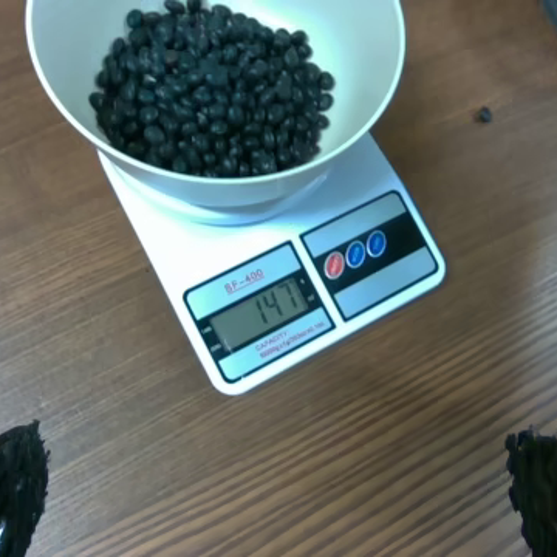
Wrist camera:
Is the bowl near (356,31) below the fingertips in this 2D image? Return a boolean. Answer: False.
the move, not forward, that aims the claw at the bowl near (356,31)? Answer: Approximately 3.5 centimetres right and 7.4 centimetres up.
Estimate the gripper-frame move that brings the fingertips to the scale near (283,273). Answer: The gripper should go 0.4 centimetres left, 4.8 centimetres down and 18.2 centimetres forward.
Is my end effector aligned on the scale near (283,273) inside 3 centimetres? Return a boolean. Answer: false
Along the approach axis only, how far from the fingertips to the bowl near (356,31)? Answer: About 22.7 centimetres.
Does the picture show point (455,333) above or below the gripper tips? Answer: Point (455,333) appears above the gripper tips in the picture.
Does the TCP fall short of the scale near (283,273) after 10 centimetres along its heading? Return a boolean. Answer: true
